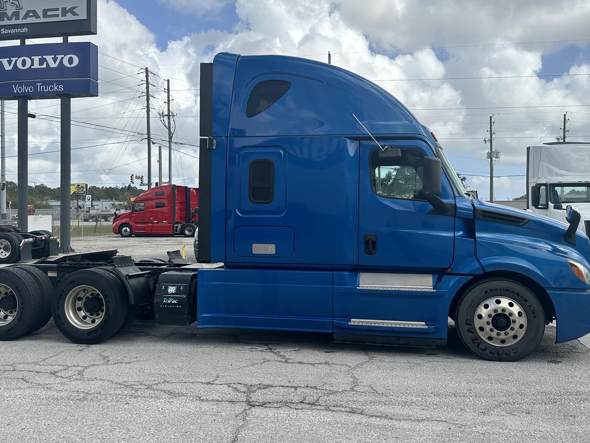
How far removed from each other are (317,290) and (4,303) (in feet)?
13.3

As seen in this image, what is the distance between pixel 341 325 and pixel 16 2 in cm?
2052

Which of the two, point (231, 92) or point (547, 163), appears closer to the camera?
point (231, 92)

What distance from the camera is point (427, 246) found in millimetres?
5917

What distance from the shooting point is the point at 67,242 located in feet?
67.9

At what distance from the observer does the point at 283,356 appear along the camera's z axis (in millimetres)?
6121

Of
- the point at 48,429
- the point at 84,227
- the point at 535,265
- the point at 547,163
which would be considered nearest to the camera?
the point at 48,429

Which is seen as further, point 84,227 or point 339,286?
point 84,227

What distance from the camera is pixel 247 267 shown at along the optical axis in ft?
21.1

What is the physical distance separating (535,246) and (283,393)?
121 inches

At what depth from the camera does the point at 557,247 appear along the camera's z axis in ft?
19.2

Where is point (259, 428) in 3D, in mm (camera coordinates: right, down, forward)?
(-265, 1524, 4042)

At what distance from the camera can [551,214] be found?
49.2ft

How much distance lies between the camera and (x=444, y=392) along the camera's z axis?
16.1ft

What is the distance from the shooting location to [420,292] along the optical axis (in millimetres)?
5958

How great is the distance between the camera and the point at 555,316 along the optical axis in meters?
5.93

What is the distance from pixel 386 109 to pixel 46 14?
62.2ft

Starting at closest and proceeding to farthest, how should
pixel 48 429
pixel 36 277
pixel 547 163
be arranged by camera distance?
pixel 48 429 → pixel 36 277 → pixel 547 163

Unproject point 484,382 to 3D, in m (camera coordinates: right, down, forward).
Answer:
(1.79, 1.52, 5.21)

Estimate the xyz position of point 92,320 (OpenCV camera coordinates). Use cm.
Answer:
(-249, 122, 673)

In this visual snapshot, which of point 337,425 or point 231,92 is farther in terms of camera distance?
point 231,92

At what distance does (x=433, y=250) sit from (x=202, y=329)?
11.3 feet

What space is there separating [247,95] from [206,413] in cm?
361
